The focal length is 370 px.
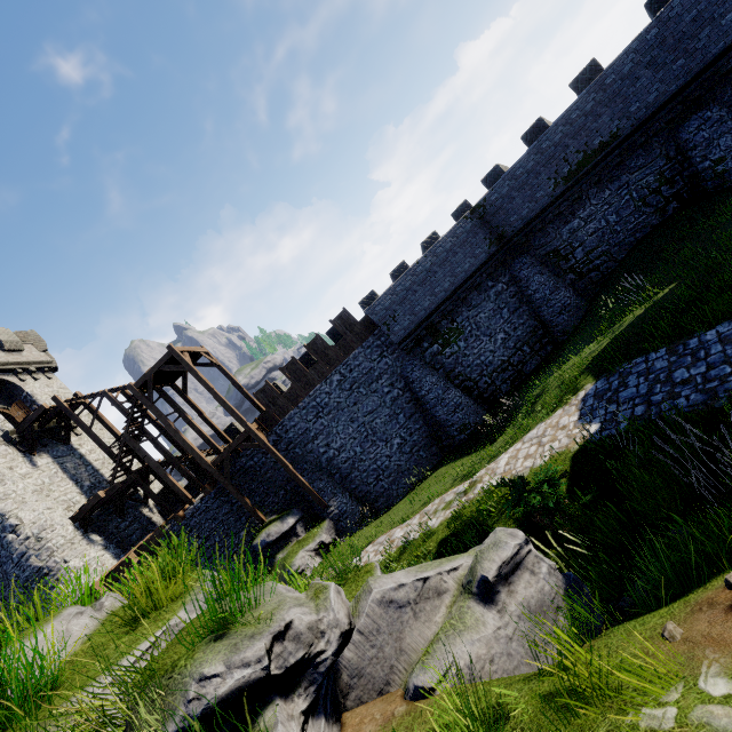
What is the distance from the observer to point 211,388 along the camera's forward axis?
1941 centimetres

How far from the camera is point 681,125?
14.8 m

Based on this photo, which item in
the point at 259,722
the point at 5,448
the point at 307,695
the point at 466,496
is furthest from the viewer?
the point at 5,448

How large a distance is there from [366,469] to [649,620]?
1852cm

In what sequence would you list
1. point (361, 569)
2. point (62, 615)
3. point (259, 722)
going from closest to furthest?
point (259, 722) → point (62, 615) → point (361, 569)

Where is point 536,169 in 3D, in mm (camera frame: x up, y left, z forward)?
(9454, -8241, 17641)

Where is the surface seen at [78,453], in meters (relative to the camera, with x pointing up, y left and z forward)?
(-5.47, 17.98, 22.88)

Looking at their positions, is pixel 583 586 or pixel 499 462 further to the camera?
pixel 499 462

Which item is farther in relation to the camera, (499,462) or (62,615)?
(499,462)

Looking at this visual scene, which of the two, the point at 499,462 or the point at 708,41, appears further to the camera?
the point at 708,41

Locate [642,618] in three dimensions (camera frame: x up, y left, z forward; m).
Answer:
(-2.16, -2.37, 3.14)

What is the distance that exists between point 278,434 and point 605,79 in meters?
22.2

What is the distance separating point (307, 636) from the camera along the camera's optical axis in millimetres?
3135

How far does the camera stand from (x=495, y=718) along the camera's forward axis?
2582 millimetres

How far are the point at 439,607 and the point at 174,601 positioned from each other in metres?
3.57

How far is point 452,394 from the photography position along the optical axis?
64.6 ft

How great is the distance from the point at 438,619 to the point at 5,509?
22.5 metres

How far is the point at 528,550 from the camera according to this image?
4.13m

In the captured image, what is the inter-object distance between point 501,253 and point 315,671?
20795 millimetres

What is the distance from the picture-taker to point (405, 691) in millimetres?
3479

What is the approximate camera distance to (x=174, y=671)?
9.52 ft

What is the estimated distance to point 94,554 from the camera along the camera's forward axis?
18156 millimetres

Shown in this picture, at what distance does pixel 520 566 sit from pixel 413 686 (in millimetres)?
1607
